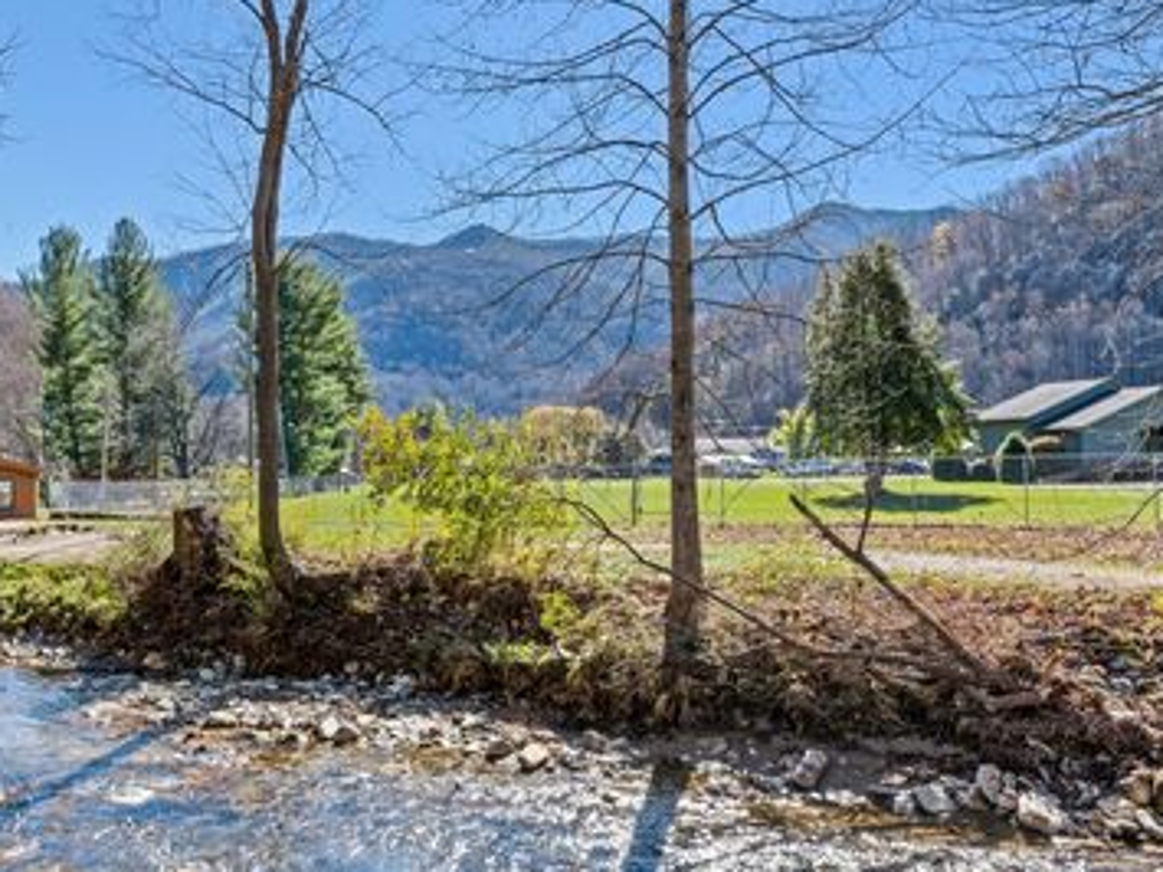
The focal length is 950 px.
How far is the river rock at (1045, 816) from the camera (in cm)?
583.2
